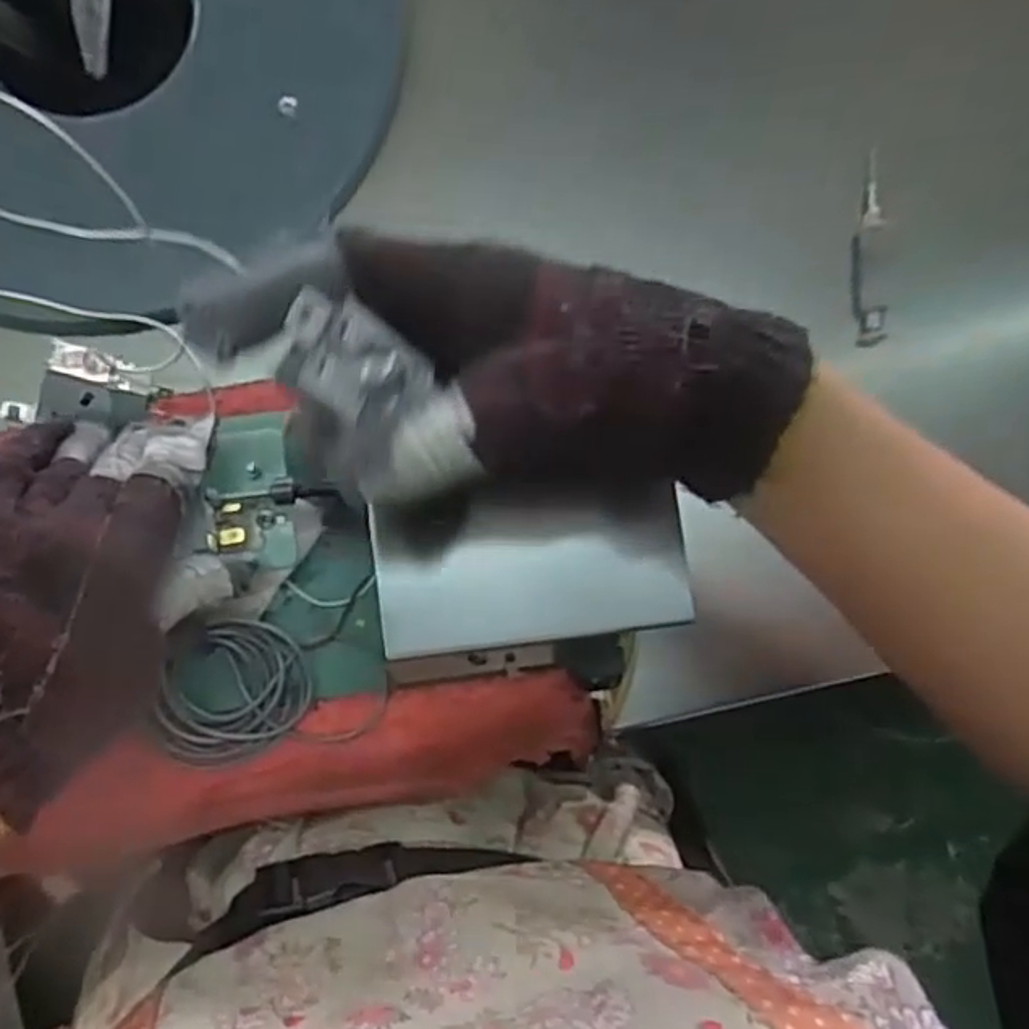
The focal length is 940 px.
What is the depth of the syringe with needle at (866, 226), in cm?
48.0
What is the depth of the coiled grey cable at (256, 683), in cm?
44.7
